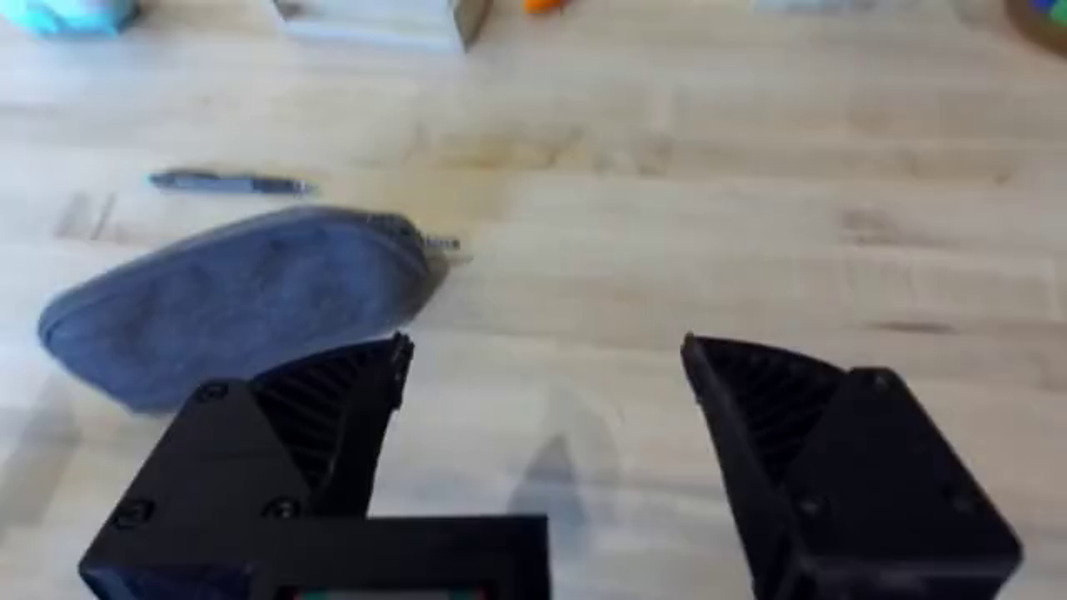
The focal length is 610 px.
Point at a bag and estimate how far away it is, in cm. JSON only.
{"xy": [234, 300], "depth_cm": 37.6}
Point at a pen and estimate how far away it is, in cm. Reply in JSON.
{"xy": [230, 184], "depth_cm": 48.9}
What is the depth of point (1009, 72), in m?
0.447
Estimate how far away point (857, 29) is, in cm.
48.3
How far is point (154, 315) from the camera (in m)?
0.370
